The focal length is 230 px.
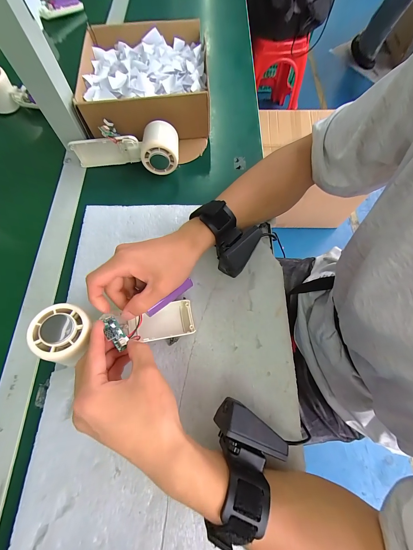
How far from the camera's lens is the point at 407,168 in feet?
0.76

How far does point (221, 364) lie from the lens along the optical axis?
10.50 inches

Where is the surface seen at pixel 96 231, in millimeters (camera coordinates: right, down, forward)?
(-160, -62, 333)

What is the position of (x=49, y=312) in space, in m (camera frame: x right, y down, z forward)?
(-0.160, 0.039, 0.232)

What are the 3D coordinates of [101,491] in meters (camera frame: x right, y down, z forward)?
(-0.104, 0.215, 0.220)

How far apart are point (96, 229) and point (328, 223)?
115.4 cm

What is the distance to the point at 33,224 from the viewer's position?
71.1 centimetres

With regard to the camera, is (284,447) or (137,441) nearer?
(137,441)

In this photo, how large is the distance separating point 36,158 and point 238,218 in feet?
1.86

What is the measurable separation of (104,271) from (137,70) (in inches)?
14.42

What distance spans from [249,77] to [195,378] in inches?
22.74

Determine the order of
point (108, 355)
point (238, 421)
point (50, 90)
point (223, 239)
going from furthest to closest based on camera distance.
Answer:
point (50, 90)
point (223, 239)
point (108, 355)
point (238, 421)

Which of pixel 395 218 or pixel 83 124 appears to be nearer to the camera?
pixel 395 218

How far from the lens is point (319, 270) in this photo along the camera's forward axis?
1.576 ft

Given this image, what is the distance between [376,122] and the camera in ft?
0.78

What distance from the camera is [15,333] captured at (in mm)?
284

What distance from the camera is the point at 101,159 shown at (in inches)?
14.96

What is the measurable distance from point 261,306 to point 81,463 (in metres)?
0.26

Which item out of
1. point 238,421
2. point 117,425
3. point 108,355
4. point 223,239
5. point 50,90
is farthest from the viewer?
point 50,90

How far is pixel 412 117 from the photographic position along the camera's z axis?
217mm

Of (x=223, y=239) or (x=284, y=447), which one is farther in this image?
(x=223, y=239)

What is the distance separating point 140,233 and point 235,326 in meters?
0.19

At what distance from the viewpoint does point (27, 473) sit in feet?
0.73
